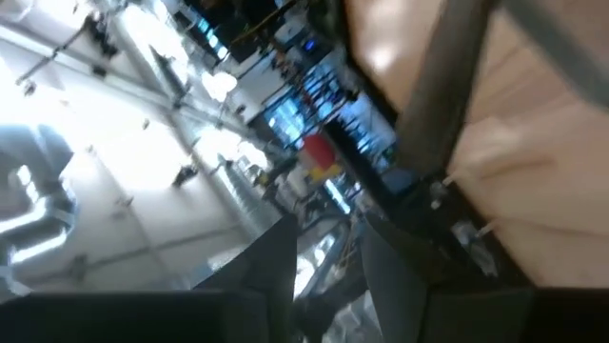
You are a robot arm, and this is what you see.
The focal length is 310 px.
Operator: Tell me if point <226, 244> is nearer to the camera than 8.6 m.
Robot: Yes.
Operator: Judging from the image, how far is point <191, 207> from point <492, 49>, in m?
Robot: The distance is about 4.211 m.
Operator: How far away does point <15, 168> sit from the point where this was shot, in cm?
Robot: Close to 208.6 cm.
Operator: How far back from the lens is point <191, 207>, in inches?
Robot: It's roughly 161.0 in from the lens.
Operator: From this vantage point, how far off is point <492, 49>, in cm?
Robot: 23.0 cm, roughly.
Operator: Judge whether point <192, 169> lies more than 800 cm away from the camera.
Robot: No.
